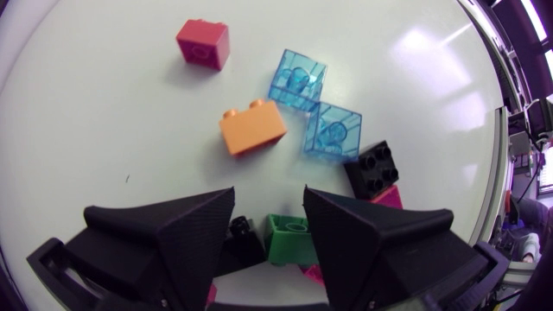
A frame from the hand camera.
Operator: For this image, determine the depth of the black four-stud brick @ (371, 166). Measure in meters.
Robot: Its depth is about 0.115 meters.
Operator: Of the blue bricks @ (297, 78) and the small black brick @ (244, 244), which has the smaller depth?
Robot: It's the small black brick.
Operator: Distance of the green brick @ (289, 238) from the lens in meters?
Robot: Somewhere near 0.091 meters.
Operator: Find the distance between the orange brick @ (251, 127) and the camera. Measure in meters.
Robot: It's roughly 0.100 meters from the lens.
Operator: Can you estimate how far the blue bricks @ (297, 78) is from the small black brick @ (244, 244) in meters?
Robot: Around 0.104 meters, point to point.
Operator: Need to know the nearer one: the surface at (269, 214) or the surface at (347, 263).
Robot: Closer: the surface at (347, 263)
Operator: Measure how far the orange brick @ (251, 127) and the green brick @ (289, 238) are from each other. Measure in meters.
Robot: Approximately 0.060 meters.
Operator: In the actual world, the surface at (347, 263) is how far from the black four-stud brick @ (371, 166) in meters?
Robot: Roughly 0.071 meters in a straight line.
